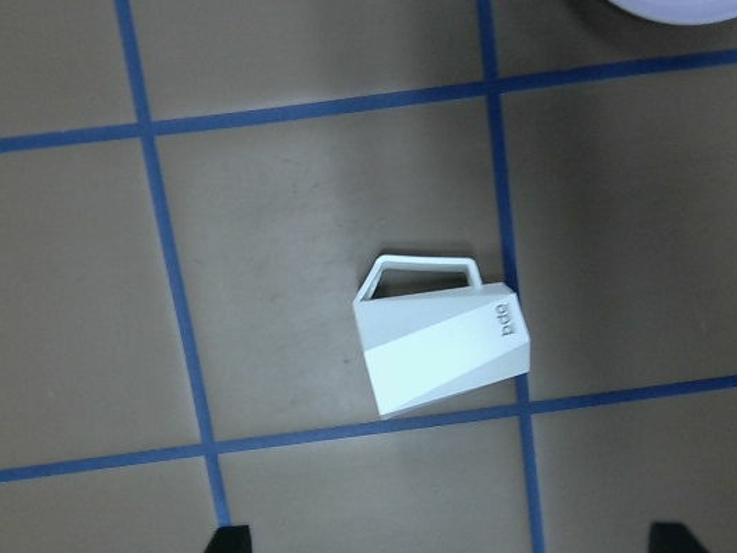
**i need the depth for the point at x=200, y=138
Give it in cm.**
45.4 centimeters

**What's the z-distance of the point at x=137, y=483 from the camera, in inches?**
19.7 inches

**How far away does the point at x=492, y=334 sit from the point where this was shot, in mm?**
408 millimeters

